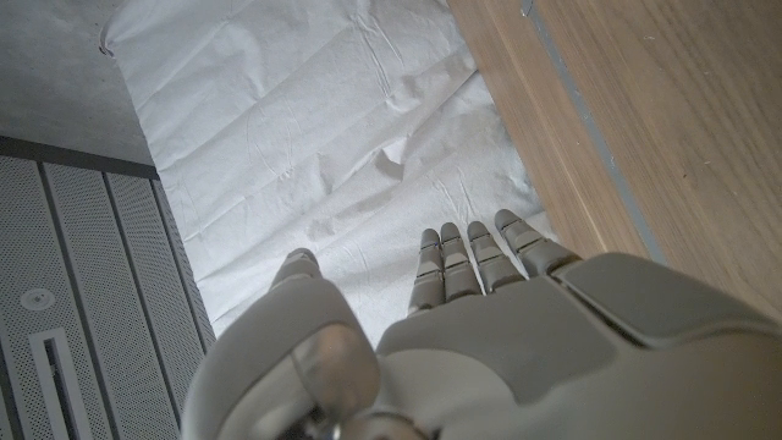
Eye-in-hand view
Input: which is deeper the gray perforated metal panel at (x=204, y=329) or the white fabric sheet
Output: The gray perforated metal panel
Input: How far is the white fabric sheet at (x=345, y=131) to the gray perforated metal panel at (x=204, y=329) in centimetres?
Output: Around 132.9 cm
